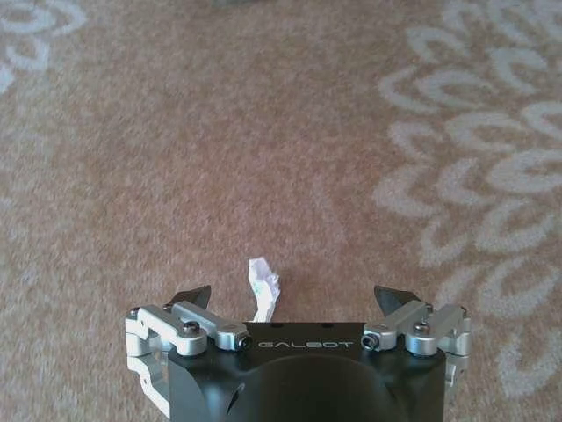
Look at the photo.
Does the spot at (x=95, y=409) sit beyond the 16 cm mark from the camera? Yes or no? yes
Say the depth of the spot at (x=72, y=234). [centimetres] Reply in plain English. 26.3 cm, roughly.
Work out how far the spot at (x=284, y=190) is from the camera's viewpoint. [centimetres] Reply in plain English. The spot at (x=284, y=190) sits about 27.1 cm away.
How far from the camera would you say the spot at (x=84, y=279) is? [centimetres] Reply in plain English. About 24.8 cm from the camera.
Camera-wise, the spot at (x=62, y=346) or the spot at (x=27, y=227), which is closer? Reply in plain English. The spot at (x=62, y=346) is nearer.
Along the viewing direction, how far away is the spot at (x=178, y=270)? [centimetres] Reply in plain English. Looks like 24.7 cm.
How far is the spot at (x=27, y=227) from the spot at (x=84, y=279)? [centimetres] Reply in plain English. Roughly 7.0 cm.
